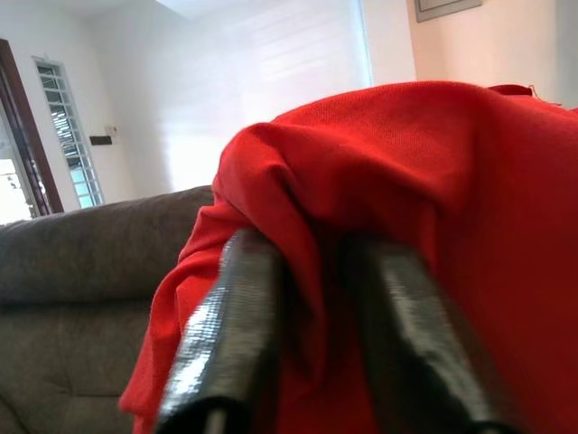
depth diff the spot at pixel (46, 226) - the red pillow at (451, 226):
756 mm
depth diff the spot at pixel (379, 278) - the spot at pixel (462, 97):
-21 mm
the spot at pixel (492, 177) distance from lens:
85 mm
